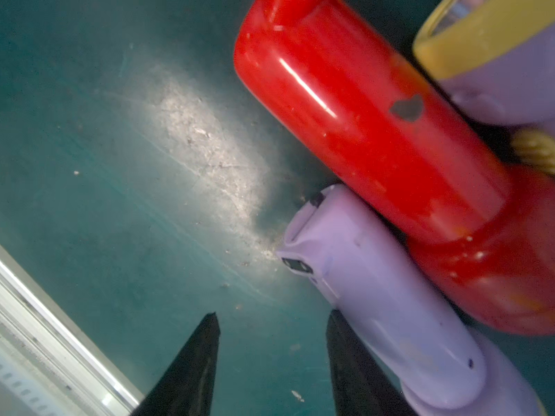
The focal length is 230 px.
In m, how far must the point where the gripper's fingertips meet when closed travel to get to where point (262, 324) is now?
0.06

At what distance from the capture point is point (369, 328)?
3.51 inches

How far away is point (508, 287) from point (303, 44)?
0.283ft

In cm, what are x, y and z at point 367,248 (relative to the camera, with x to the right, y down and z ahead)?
(3.0, 1.3, 8.1)

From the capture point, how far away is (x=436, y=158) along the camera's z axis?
0.218ft

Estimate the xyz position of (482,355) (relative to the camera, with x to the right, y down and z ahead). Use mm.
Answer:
(77, 52, 94)

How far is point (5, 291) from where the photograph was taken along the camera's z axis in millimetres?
164

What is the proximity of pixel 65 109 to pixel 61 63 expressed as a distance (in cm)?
1.9

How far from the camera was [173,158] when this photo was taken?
114 millimetres

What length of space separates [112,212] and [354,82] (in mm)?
139

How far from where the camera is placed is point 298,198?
115mm

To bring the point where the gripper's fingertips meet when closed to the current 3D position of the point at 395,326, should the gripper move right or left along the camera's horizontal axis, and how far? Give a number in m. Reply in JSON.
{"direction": "right", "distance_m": 0.046}

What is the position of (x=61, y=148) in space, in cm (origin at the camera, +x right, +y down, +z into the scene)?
(-11.7, -3.0, 11.9)

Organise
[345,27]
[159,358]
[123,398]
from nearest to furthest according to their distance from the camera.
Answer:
[345,27]
[159,358]
[123,398]

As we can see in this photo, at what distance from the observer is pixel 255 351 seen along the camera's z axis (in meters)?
0.16

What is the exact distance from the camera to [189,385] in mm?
64

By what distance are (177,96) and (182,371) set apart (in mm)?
100

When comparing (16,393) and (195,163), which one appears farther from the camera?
(16,393)

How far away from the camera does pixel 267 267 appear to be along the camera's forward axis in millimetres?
132

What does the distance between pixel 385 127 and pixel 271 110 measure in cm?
3.5

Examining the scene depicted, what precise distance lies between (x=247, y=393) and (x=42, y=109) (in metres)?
0.21

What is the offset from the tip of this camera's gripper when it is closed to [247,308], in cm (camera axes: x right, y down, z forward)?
(-1.4, 0.9, 4.8)

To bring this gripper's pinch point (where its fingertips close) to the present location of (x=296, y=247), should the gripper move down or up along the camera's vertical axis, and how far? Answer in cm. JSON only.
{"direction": "up", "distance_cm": 3.5}

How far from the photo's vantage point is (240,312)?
0.480 ft

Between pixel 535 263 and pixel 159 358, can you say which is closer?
pixel 535 263

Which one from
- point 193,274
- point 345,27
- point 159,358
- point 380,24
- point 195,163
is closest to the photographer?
point 345,27

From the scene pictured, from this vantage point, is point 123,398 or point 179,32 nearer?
point 179,32
